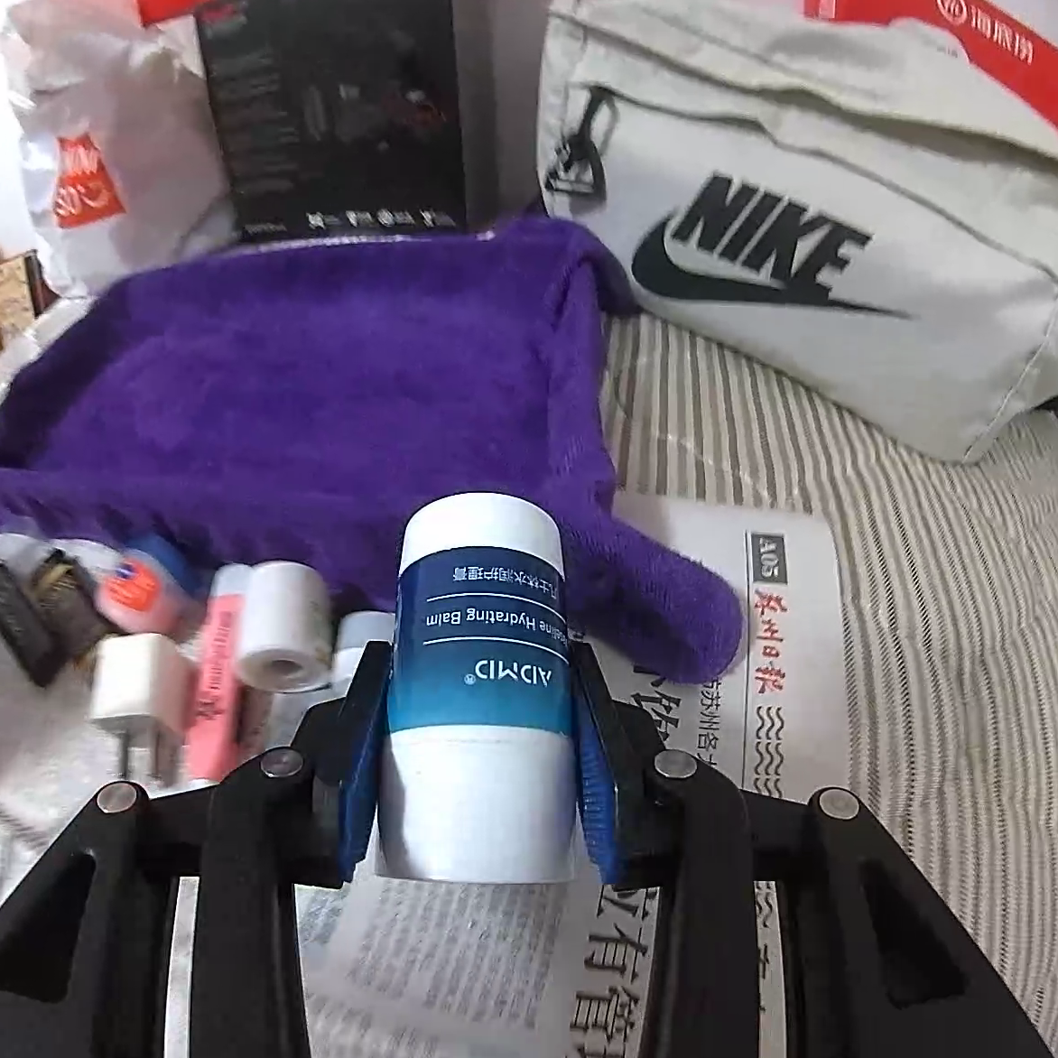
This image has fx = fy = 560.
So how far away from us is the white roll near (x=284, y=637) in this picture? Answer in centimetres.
I'd estimate 15 centimetres.
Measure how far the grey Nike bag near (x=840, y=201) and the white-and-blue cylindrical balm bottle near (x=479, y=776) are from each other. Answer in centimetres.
I'd say 26 centimetres.
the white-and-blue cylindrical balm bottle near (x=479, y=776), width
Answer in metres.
roughly 0.03 metres
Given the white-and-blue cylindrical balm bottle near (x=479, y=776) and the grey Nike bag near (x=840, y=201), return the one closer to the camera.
Looks like the white-and-blue cylindrical balm bottle.
